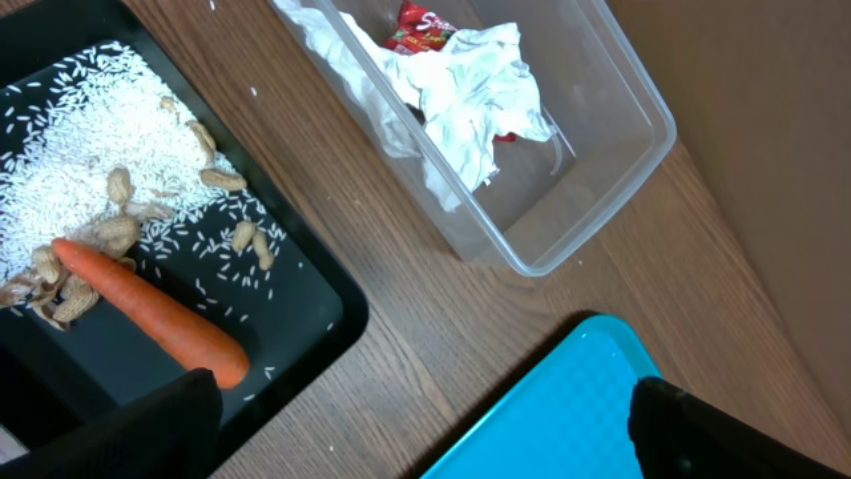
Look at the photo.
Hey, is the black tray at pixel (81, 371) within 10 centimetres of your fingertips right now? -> Nope.
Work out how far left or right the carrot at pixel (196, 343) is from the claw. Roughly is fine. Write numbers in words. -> Fourteen centimetres left.
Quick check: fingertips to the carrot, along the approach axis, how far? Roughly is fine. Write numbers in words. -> Fourteen centimetres.
